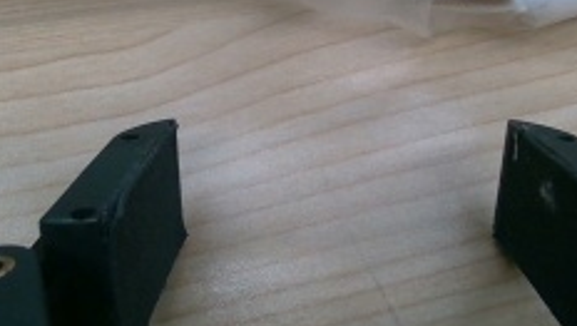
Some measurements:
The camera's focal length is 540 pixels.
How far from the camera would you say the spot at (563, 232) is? Somewhere near 7.8 centimeters.
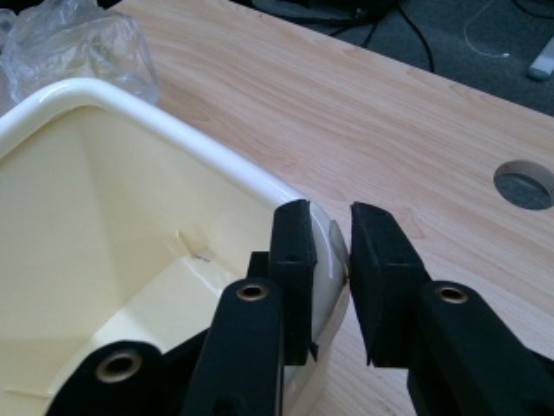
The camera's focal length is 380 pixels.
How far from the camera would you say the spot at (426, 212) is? Somewhere near 28.6 centimeters.
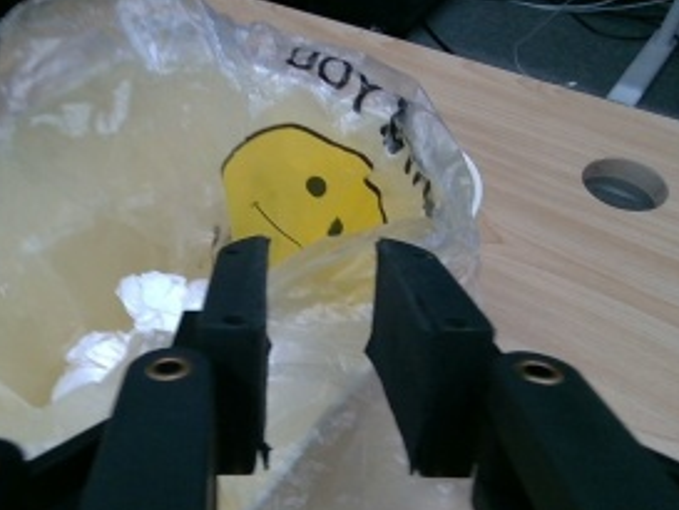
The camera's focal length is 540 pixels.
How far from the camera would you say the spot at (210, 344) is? Somewhere near 7.1 centimeters.
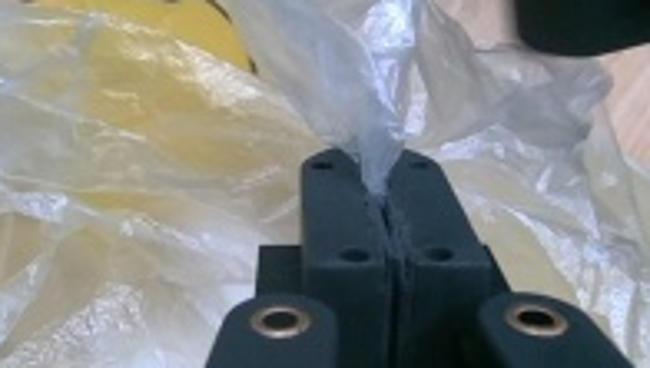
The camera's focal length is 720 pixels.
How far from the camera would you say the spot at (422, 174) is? Somewhere near 10.9 centimeters.
